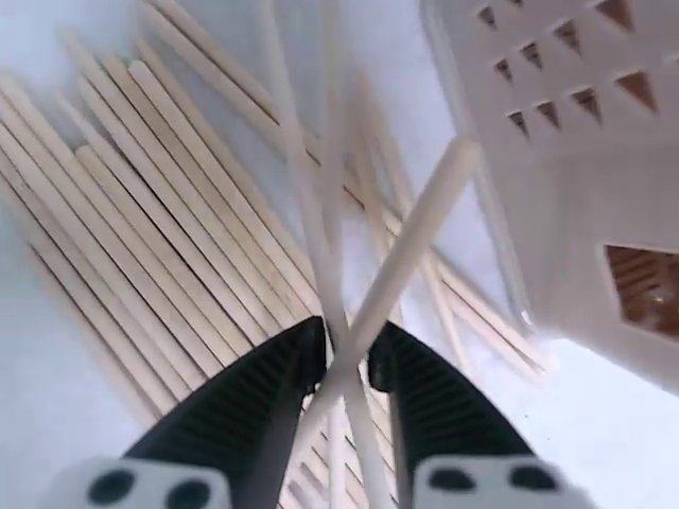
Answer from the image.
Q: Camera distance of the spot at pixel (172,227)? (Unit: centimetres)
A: 16 centimetres
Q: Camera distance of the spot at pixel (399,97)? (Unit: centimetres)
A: 17 centimetres
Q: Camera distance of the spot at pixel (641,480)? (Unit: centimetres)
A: 19 centimetres
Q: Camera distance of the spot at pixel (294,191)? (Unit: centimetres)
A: 16 centimetres
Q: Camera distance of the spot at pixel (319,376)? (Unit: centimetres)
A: 13 centimetres
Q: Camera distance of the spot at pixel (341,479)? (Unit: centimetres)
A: 17 centimetres
